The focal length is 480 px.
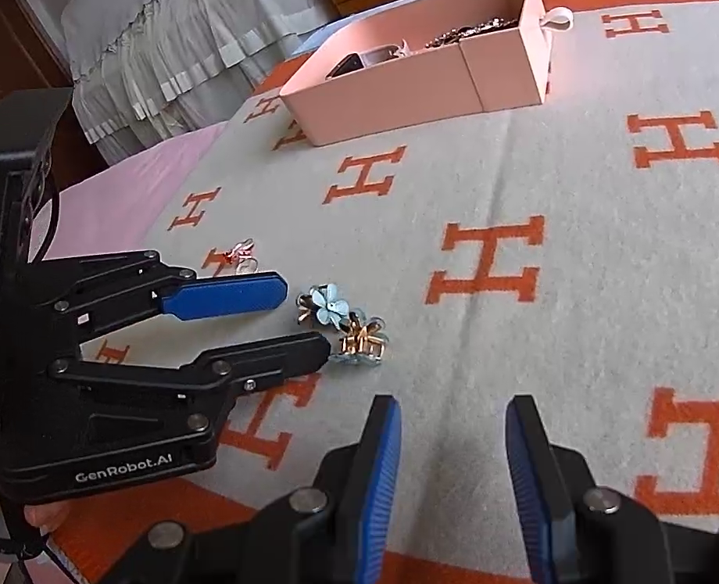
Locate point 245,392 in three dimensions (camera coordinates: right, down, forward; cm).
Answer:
(-4.4, 3.7, 17.4)

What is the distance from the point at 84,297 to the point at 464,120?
22.2 centimetres

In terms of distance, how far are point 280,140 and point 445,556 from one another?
1.095 ft

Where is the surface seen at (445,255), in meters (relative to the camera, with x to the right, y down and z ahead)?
(0.037, -0.016, 0.203)

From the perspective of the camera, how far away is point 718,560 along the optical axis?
0.053 m

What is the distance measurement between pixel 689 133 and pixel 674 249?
0.246 feet

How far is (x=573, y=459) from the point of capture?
91mm

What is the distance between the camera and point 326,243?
0.823 feet

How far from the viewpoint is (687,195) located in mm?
156

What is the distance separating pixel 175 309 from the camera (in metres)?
0.208

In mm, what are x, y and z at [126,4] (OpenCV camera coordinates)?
(-993, -1107, 1493)

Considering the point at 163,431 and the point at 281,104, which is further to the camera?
the point at 281,104

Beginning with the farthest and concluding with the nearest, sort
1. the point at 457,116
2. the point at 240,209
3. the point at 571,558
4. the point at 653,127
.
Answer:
the point at 240,209
the point at 457,116
the point at 653,127
the point at 571,558

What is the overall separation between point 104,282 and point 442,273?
6.08 inches

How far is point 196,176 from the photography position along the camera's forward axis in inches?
16.80

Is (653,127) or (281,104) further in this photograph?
(281,104)

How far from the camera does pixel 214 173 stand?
0.406 meters

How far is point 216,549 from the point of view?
0.241ft

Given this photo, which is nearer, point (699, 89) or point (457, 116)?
point (699, 89)

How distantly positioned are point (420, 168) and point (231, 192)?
168 mm

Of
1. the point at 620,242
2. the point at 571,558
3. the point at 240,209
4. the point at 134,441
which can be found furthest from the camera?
the point at 240,209

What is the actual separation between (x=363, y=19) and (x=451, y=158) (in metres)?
0.203

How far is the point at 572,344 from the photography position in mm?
147
